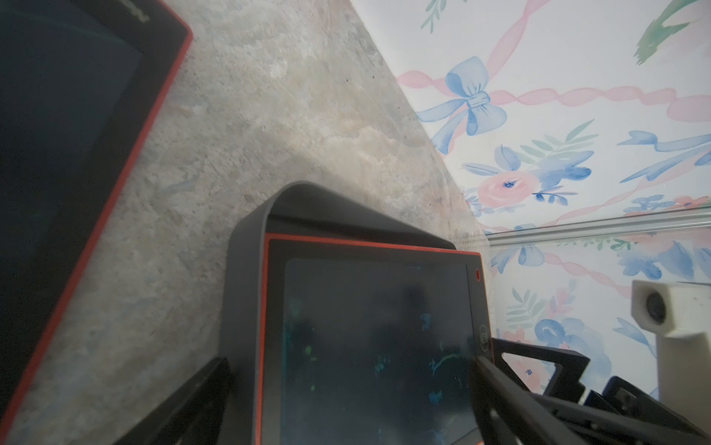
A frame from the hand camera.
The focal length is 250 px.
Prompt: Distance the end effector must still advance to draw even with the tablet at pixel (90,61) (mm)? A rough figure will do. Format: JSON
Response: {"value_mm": 45}

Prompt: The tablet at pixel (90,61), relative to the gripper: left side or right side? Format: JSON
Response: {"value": "left"}

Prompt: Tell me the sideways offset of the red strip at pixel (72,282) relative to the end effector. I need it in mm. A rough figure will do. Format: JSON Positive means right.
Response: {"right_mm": -90}

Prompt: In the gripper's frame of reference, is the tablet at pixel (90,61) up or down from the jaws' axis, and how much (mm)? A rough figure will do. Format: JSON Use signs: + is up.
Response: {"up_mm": 98}

